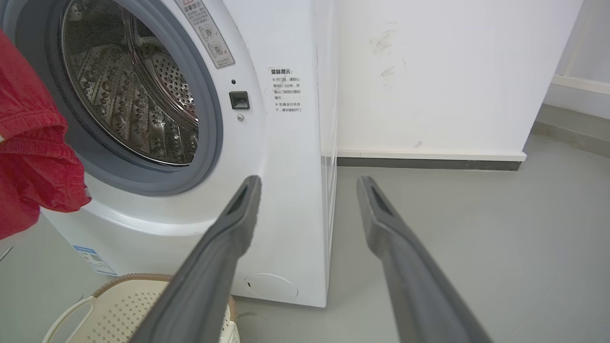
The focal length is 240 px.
What distance separates point (487, 56) from point (350, 238) (cm)? Format: JSON
Answer: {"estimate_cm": 67.0}
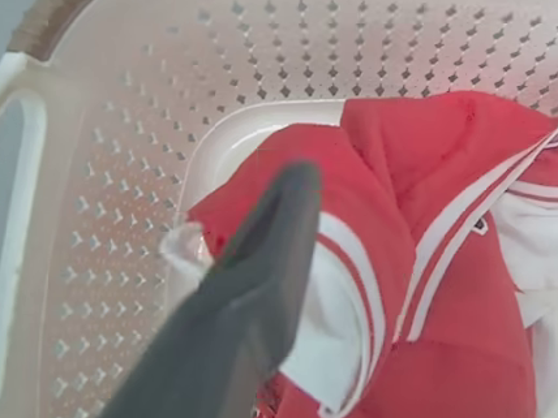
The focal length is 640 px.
What distance separates point (430, 54) from point (364, 350) (cm)? Format: JSON
Answer: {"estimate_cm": 16.3}
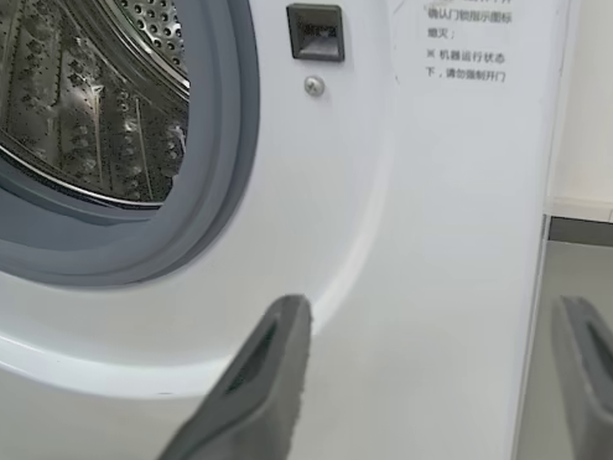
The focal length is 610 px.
What distance separates point (473, 200) from point (472, 155) (cm)? Format: JSON
Answer: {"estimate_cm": 2.0}
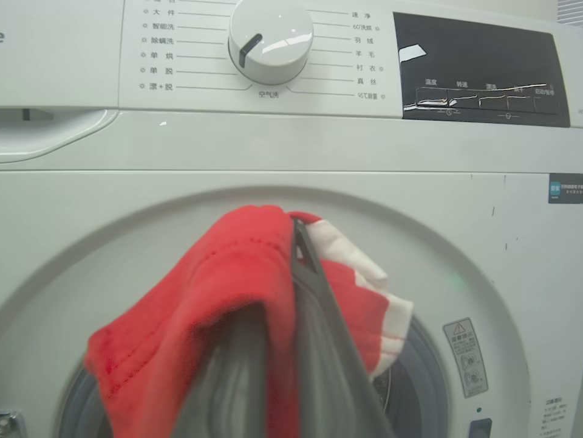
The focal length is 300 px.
What distance separates point (23, 318) from point (88, 213) (cm)? Format: JSON
Answer: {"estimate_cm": 9.8}
